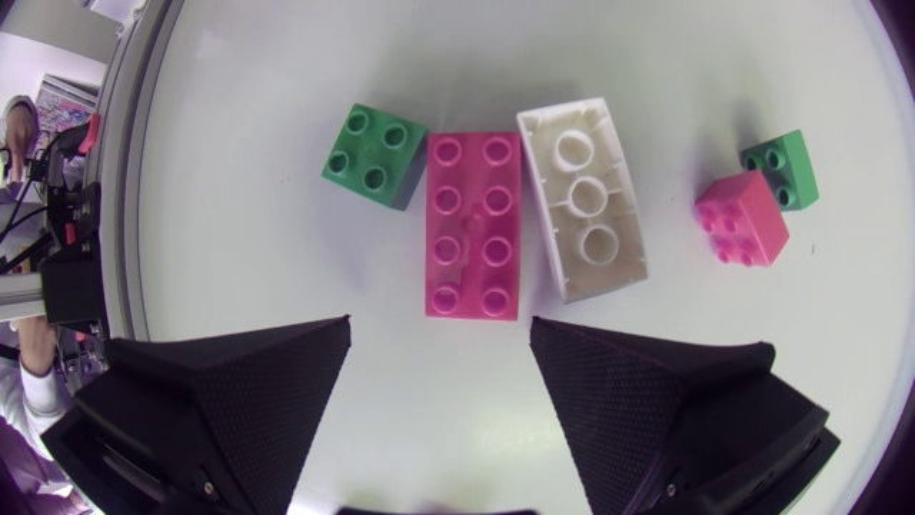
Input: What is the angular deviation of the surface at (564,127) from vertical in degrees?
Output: 81
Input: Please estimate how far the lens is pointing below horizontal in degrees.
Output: 81
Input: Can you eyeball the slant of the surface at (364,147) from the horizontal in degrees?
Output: 2
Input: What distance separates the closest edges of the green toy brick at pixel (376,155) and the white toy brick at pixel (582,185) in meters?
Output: 0.032
